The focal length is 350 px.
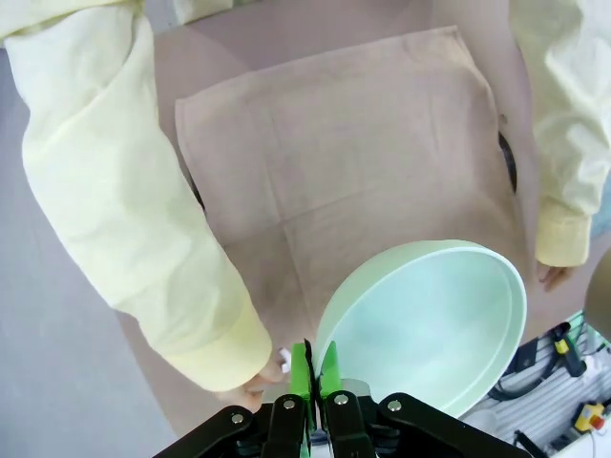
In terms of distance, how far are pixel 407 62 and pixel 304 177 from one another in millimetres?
213

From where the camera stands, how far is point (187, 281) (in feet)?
0.733

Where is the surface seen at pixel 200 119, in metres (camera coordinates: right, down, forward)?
(-0.118, -0.139, 0.387)

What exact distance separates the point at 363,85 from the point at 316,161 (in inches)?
4.61

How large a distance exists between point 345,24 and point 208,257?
13.98 inches

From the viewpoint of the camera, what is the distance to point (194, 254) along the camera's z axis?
224 millimetres

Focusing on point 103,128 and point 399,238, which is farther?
point 399,238

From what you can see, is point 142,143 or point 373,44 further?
point 373,44

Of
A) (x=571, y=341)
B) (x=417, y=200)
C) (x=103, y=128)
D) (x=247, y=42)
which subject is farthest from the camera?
(x=571, y=341)

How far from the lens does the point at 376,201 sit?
1.396ft

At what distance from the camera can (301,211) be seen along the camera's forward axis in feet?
1.367

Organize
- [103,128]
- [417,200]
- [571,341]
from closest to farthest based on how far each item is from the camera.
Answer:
1. [103,128]
2. [417,200]
3. [571,341]

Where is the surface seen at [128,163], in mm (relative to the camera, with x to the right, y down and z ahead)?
(-103, -44, 188)

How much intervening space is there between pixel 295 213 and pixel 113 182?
0.839ft

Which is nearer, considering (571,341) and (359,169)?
(359,169)

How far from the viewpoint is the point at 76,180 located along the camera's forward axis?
0.586ft

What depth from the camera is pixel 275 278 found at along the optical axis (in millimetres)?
424

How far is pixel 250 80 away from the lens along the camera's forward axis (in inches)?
15.32

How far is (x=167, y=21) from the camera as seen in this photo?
14.52 inches

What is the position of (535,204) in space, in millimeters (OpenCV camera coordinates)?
(375, -50, 464)

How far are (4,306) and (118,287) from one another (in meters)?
1.031

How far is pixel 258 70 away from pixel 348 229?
0.228 metres

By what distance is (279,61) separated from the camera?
39.1 cm
